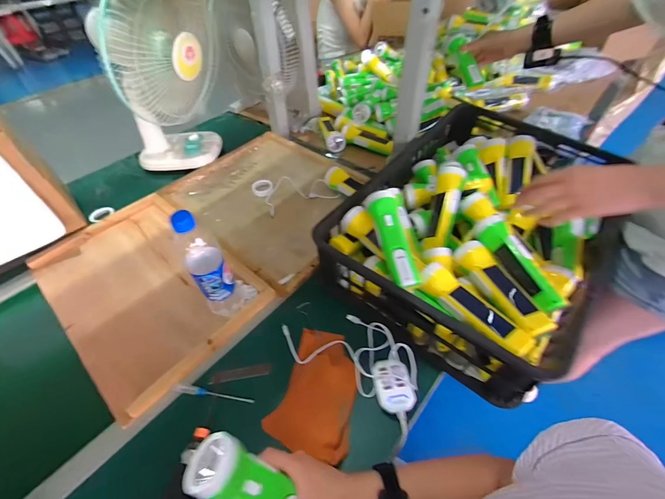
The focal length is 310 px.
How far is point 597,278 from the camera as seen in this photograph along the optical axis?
2.165ft

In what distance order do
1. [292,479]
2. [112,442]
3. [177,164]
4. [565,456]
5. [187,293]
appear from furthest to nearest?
1. [177,164]
2. [187,293]
3. [112,442]
4. [292,479]
5. [565,456]

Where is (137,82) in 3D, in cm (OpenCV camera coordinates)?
(-45.1, -38.7, 70.9)

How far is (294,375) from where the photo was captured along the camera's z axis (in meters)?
0.49

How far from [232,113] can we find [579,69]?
1.37 metres

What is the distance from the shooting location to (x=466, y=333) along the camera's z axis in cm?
40.9

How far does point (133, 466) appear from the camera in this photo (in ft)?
1.41

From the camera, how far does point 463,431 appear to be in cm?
116.4

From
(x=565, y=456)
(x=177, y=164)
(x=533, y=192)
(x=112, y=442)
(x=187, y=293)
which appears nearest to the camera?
(x=565, y=456)

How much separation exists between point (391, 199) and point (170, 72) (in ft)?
2.11

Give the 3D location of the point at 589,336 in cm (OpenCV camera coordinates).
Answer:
(75.2, 25.5, 89.4)

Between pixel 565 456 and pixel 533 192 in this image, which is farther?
pixel 533 192

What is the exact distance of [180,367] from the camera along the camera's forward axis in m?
0.51

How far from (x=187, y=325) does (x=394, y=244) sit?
413 mm

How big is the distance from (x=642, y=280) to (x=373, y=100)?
838mm

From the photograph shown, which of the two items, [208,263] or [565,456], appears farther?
[208,263]

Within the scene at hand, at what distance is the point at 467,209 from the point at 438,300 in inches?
8.61

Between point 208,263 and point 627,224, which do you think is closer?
point 208,263

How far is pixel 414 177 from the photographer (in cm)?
75.3

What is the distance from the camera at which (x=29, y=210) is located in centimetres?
63.7

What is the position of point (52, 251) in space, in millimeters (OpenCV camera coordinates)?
(-636, 4, 695)

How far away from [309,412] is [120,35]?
829 mm

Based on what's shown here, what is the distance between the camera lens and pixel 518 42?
0.73 meters
